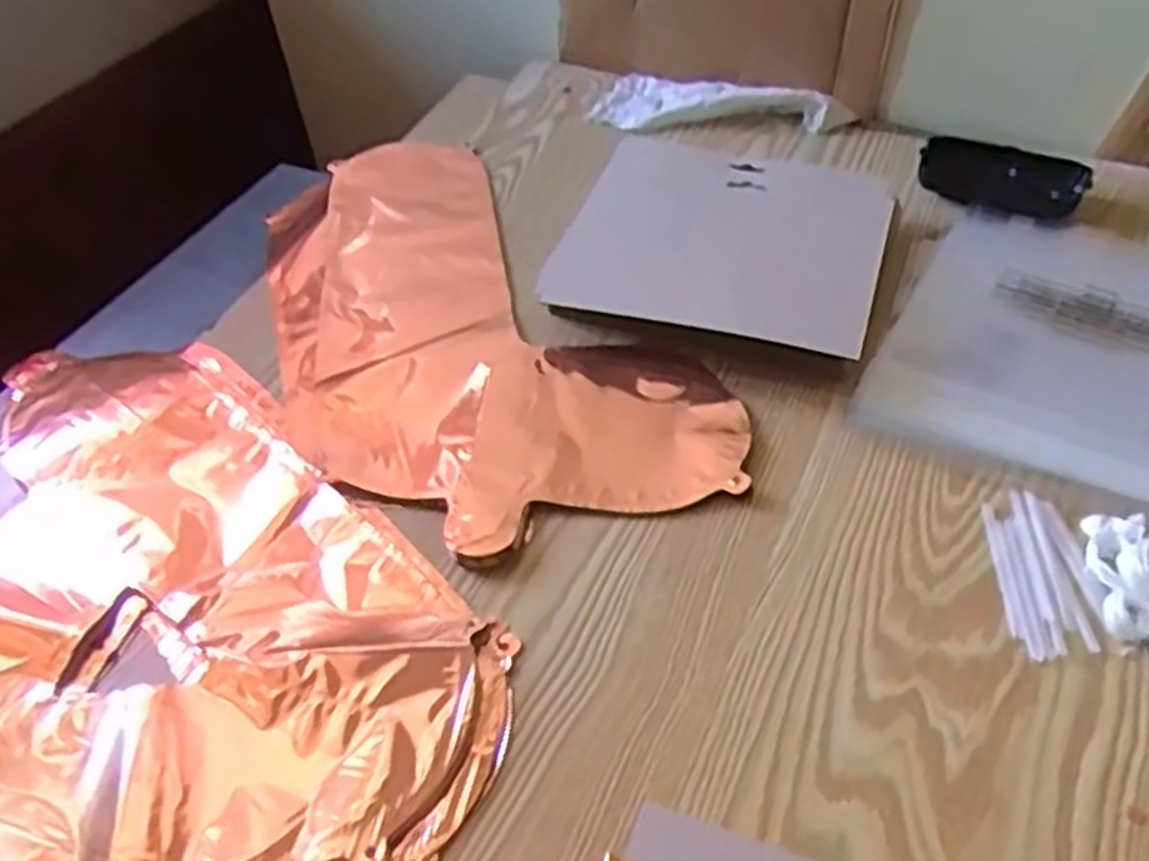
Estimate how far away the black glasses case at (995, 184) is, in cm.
67.3
